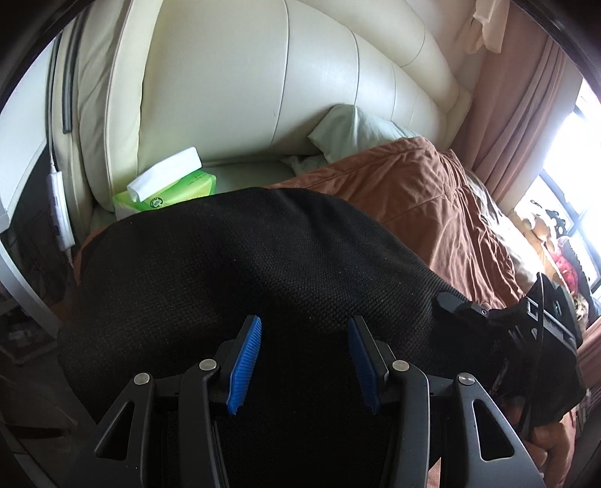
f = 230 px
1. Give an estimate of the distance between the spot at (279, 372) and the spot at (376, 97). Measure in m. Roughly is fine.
Measured point to point, the spot at (279, 372) and the spot at (376, 97) are 0.68 m apart.
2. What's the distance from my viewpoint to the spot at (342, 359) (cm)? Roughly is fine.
The spot at (342, 359) has a depth from the camera of 11 cm.
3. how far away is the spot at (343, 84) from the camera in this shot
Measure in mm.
The distance between the lens and the spot at (343, 84) is 405 mm.
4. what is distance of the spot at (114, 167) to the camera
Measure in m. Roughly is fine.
Relative to the camera, the spot at (114, 167) sits at a depth of 0.21 m.
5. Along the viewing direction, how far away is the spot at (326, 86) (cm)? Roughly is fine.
In this image, the depth of the spot at (326, 86) is roughly 39 cm.
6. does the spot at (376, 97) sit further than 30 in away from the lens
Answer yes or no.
No.
